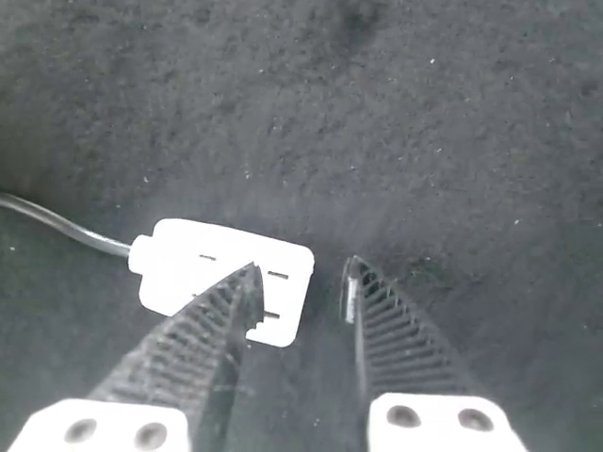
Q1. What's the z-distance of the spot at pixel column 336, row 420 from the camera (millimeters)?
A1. about 144 mm

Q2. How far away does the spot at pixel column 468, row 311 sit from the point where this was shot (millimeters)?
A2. about 143 mm

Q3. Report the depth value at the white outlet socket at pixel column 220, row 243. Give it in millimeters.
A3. about 135 mm

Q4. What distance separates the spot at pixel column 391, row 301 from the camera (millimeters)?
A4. about 109 mm

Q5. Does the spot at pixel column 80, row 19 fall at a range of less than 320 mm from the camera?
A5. yes

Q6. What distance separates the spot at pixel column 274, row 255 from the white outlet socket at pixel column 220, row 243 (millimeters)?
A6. about 18 mm

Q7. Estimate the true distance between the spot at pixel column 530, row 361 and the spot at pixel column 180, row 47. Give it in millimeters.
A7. about 159 mm

